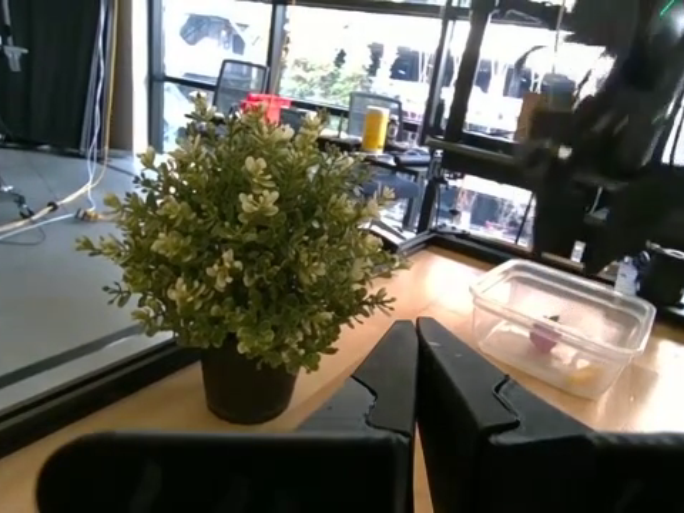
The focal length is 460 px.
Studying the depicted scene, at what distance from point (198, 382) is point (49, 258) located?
2842mm

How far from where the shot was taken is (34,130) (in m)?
4.035

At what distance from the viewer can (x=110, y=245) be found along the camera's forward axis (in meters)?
0.287

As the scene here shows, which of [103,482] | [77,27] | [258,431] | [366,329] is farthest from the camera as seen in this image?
[77,27]

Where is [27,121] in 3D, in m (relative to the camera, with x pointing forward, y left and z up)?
(4.022, 2.635, 1.131)

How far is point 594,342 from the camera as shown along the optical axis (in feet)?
1.283

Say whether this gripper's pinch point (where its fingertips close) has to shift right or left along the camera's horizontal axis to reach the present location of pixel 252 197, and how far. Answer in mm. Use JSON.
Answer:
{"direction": "left", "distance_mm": 62}

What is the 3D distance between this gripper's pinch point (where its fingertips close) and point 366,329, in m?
0.385

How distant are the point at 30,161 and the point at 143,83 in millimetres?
1216

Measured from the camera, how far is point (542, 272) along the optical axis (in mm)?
609

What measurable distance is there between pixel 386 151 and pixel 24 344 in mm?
1849

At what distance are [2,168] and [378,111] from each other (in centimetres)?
333.7

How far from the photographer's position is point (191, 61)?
13.687 ft

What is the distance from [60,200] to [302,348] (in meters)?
3.869

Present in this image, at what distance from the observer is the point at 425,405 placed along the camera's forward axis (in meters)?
0.084

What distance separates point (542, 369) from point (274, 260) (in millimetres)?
318

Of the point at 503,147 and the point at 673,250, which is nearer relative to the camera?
the point at 673,250

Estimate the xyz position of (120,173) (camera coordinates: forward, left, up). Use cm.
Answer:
(418.0, 194.7, 73.4)

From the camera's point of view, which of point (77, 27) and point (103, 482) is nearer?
point (103, 482)

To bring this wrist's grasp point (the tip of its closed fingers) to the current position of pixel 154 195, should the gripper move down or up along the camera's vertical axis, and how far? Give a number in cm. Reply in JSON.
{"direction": "up", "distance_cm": 5.5}

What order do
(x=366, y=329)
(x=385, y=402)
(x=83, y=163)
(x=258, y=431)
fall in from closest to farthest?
(x=385, y=402) → (x=258, y=431) → (x=366, y=329) → (x=83, y=163)

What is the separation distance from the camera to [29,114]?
4.000 meters

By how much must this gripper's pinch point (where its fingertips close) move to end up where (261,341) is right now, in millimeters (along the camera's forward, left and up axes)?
(128, 57, -23)

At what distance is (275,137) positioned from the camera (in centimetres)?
25.8

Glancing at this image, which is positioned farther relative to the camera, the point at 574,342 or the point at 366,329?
the point at 366,329

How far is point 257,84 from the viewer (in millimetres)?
3785

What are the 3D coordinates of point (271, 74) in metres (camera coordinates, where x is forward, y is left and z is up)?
(3.683, 0.551, 1.433)
